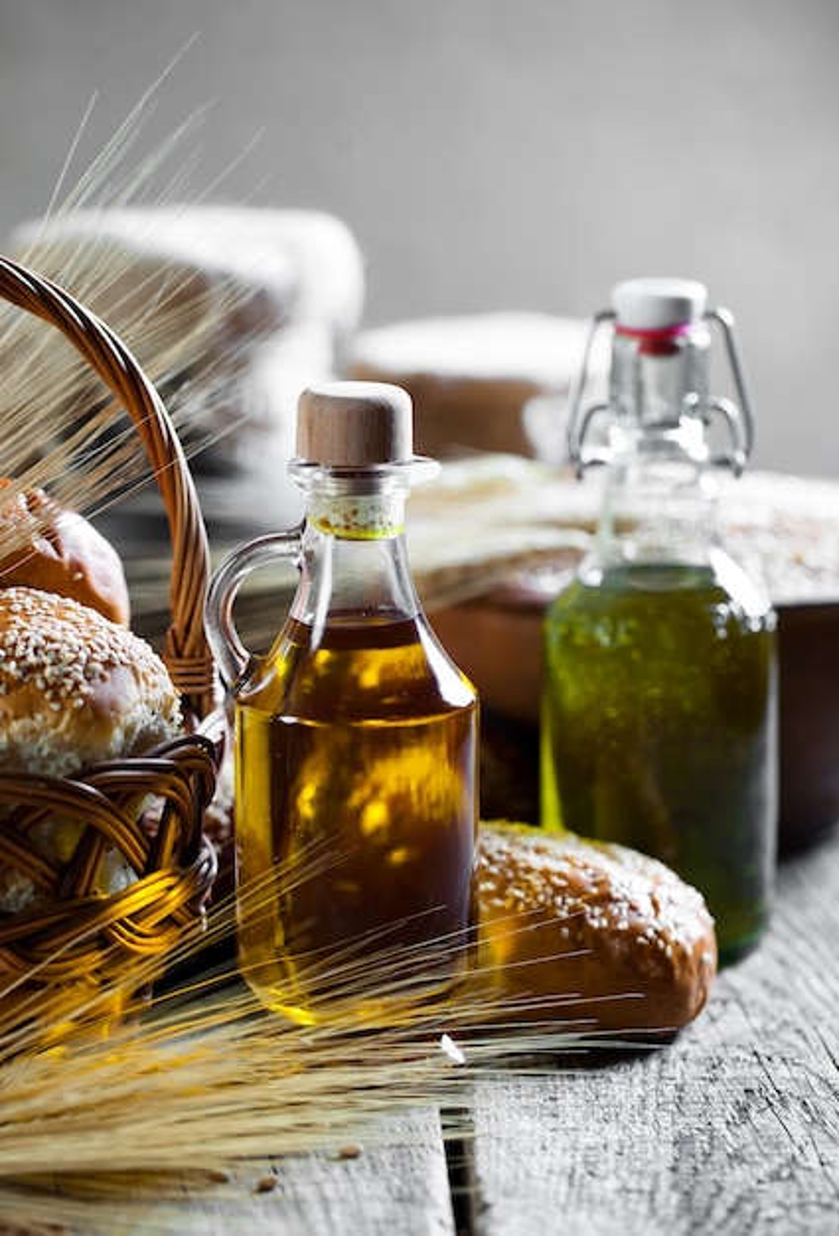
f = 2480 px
Operator: which one is more distant the wire bail closure or the bottle handle near column 229, row 591
Tell me briefly.
Robot: The wire bail closure is farther.
Operator: How far off is the glass bottle of olive oil near column 666, row 630 from whoever took this picture? Tell me briefly.
Robot: Looks like 74.5 cm.
Operator: From the camera's point of view, which is nearer: pixel column 689, row 613 or pixel column 413, row 638? Tell me briefly.
Robot: The closer one is pixel column 413, row 638.
Operator: Give me the difference in range between pixel column 482, row 638 and the sesame seed bread roll near column 591, row 932, the first being farther. Tell me briefly.
Robot: That's about 14.7 cm.
